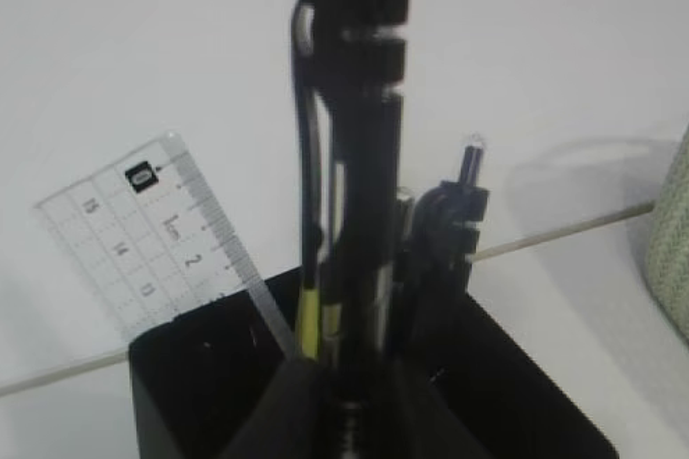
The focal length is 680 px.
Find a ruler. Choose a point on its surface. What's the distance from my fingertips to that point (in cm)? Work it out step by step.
Where the fingertips would meet: at (350, 410), depth ≈ 12.0 cm
Ruler: at (144, 226), depth ≈ 13.1 cm
Ahead = object depth - fingertip depth = 13.1 - 12.0 = 1.1 cm
Right of the fingertips ≈ -3.9 cm
Down from the fingertips ≈ -3.2 cm
Distance = sqrt(ahead^2 + right^2 + down^2) = sqrt(1.1^2 + (-3.9)^2 + (-3.2)^2) = 5.2 cm
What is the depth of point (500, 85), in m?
0.420
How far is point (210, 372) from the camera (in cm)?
13.5
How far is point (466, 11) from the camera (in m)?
0.482
